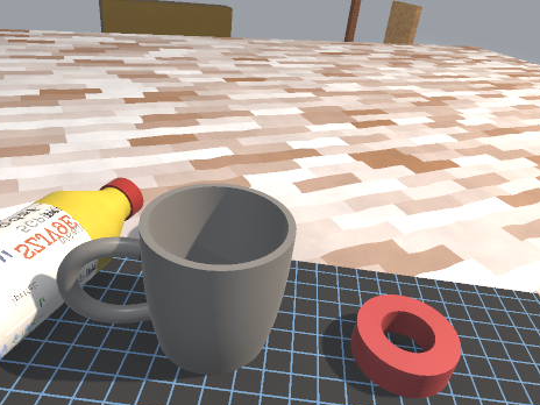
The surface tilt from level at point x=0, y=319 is 71°.
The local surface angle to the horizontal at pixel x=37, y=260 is 47°.
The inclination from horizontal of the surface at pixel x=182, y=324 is 86°.
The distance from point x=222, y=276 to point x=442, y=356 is 13.7 centimetres.
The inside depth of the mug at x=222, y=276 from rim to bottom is 7.7 centimetres.
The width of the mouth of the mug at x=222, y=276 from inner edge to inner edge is 7.2 centimetres.
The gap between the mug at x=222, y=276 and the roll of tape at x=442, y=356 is 4.8 centimetres.
